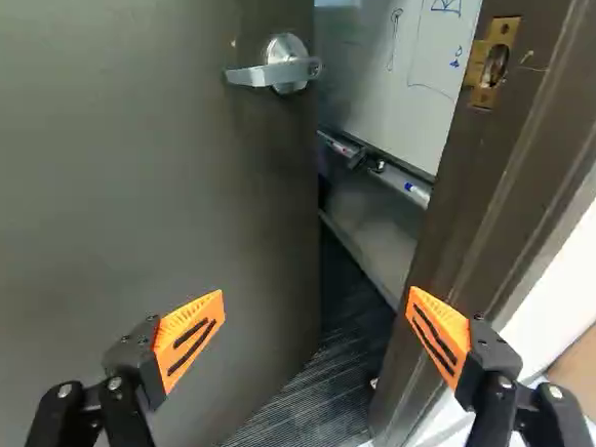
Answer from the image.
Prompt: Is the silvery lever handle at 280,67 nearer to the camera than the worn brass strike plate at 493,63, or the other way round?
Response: The worn brass strike plate.

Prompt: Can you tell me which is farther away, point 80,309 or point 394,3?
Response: Point 394,3.

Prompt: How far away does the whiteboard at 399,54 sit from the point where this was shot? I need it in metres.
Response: 0.733 m.

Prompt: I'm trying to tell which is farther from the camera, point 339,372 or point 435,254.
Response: Point 339,372.

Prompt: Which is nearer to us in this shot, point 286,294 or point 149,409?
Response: Point 149,409.

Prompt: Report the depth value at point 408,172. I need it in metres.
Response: 0.809 m.

